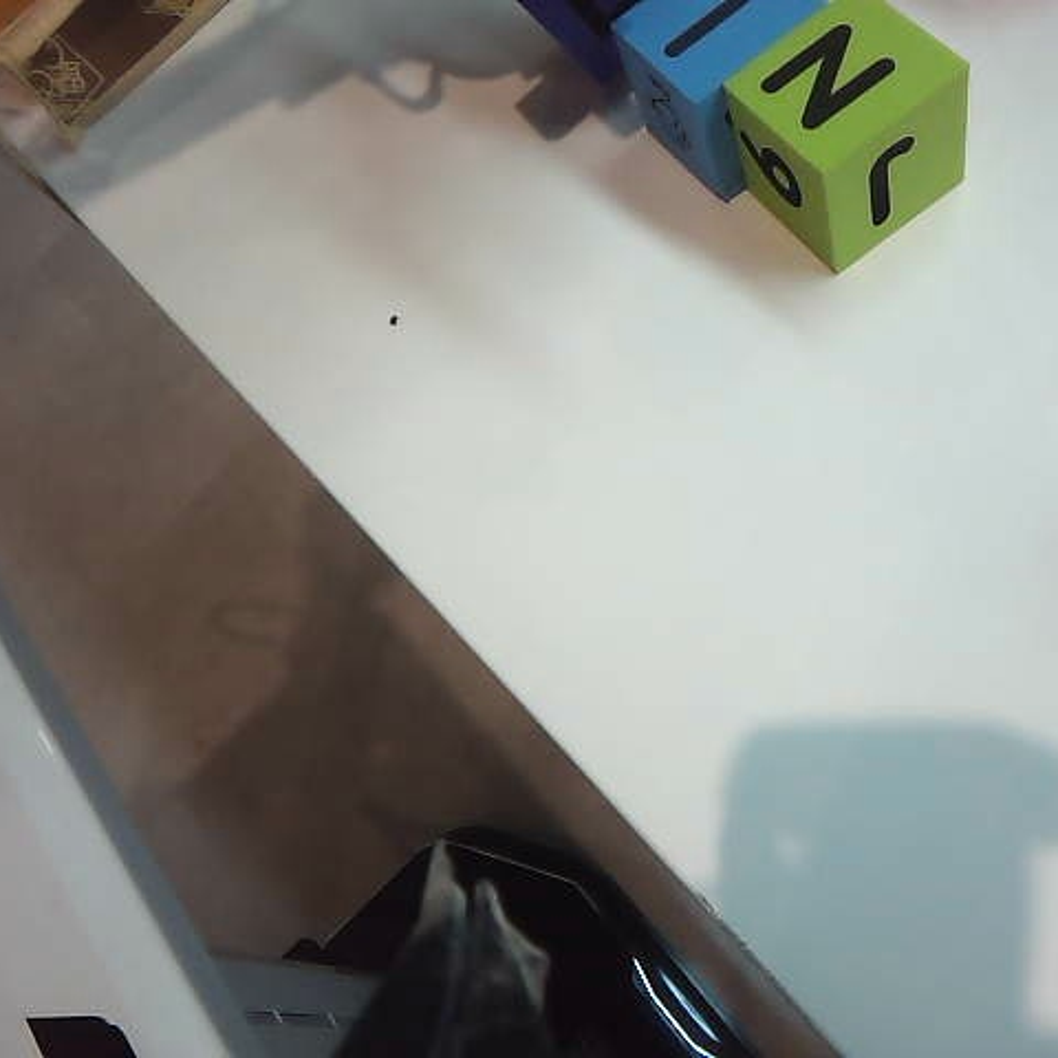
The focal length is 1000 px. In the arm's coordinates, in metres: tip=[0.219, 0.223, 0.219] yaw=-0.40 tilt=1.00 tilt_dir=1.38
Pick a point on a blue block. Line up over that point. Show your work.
Blue block: at (682, 45)
Going straight down, the gripper lands at: (758, 957)
Error right in the picture: about -0.001 m
Error up in the picture: about 0.264 m
Picture right, in the arm's axes = (cos(yaw), sin(yaw)) = (cos(-0.40), sin(-0.40)) = (0.921, -0.389)
Picture up, in the arm's axes = (-sin(yaw), cos(yaw)) = (0.389, 0.921)
Move = error right * picture right + error up * picture up = -0.001 * (0.921, -0.389) + 0.264 * (0.389, 0.921) = (0.102, 0.244) m
New position = tip + move = (0.219, 0.223) + (0.102, 0.244) = (0.321, 0.467) m
Length of the move = sqrt(0.102^2 + 0.244^2) = 0.264 m
Lined up already (within 0.02 m)? 0.264 >= 0.02, so no
